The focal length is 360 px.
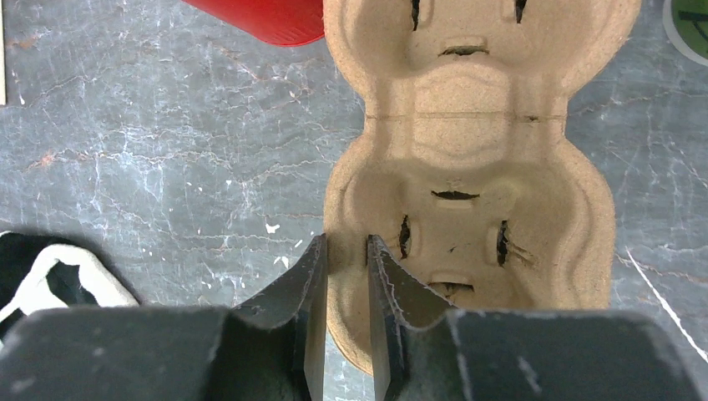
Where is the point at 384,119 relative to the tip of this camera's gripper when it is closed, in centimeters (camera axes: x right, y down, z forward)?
(1.5, -5.1, 0.0)

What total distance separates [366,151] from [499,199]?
6.4 cm

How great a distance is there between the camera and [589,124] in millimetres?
184

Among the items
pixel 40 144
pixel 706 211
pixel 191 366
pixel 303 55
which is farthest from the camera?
pixel 40 144

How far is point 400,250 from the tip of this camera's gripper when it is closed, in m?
0.037

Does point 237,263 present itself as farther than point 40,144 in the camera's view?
No

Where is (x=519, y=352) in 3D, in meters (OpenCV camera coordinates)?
(0.015, 0.013, 0.031)

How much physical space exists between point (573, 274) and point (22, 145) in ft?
1.417

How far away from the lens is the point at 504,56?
0.498 feet

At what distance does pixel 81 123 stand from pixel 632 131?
1.264ft

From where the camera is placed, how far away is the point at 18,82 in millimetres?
314

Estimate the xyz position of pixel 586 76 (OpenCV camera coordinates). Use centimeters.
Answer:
(7.6, -4.1, 11.6)

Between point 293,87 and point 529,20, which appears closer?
point 529,20

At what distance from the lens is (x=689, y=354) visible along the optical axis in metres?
0.184

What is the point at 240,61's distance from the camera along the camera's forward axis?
0.242m

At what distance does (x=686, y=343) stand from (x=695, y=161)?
93 millimetres

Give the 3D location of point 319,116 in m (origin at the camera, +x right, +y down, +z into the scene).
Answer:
(-0.021, -0.054, 0.230)

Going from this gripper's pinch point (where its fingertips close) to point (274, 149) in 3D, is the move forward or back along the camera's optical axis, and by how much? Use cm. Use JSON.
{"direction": "forward", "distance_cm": 9.4}

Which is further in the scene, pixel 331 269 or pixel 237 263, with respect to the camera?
pixel 237 263

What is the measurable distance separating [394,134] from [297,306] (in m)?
0.093

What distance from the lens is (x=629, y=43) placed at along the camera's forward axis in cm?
17.4

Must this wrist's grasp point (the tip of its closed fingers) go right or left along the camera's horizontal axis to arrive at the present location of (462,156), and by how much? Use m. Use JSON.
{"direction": "right", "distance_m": 0.044}

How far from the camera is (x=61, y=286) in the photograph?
31.9cm

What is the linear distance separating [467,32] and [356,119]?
0.281 feet

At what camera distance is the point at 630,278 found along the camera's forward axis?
187 millimetres

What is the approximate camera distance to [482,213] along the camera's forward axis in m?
0.166

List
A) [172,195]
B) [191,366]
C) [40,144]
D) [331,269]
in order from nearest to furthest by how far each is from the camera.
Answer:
[191,366]
[331,269]
[172,195]
[40,144]
